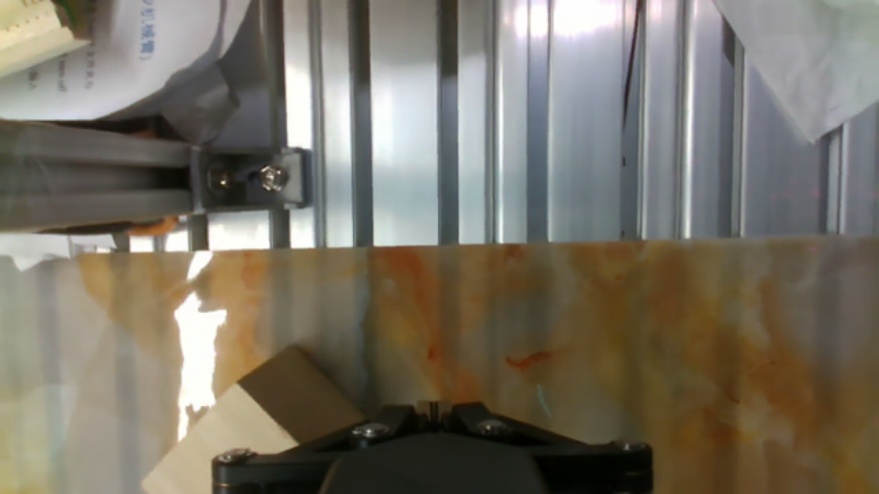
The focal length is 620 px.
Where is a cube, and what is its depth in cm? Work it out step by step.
Pixel: (261, 420)
Opposite edges: (162, 460), (330, 382)
Size in the image = √((330 − 162)² + (460 − 382)²) = 185 px
True size ≈ 7.5 cm
Distance = focal length × true size ÷ size in the image = 620 × 7.5 ÷ 185 = 25.1 cm
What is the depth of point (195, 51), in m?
0.268
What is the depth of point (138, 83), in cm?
27.6
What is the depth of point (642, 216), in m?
0.269
